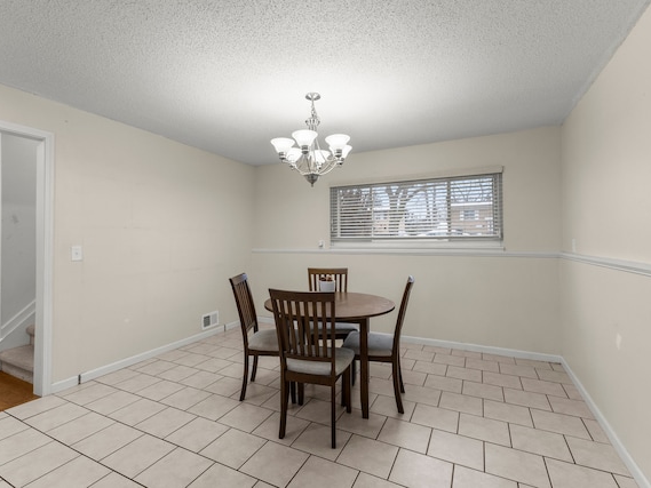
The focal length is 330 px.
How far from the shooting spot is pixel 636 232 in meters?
1.78

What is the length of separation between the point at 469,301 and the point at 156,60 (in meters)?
3.57

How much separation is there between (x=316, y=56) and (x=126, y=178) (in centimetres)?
226

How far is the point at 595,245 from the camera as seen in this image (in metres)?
2.38

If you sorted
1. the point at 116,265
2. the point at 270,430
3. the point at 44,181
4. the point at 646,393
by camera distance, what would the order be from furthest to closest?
the point at 116,265, the point at 44,181, the point at 270,430, the point at 646,393

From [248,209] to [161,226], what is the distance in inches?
59.1

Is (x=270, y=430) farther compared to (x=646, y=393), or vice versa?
(x=270, y=430)

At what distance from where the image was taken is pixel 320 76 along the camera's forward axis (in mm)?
2201

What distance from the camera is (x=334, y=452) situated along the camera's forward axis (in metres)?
1.88

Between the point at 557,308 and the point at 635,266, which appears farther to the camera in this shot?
the point at 557,308

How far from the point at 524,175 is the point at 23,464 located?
4.47m

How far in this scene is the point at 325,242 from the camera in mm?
4381

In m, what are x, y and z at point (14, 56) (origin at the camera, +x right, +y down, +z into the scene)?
(-1.91, -1.15, 1.94)

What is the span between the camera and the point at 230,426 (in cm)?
212

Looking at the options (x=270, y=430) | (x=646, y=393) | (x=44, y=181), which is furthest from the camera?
(x=44, y=181)

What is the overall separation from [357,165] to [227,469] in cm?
342

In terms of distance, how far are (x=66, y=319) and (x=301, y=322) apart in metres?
2.08

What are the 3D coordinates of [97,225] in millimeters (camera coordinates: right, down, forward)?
(-2045, -165, 2861)

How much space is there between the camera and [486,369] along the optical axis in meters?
3.12

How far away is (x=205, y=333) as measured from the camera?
4.02m

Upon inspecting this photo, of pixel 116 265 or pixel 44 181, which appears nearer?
pixel 44 181

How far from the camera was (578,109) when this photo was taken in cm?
272

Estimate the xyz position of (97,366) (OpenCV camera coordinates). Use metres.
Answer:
(-2.04, 1.09, 2.85)
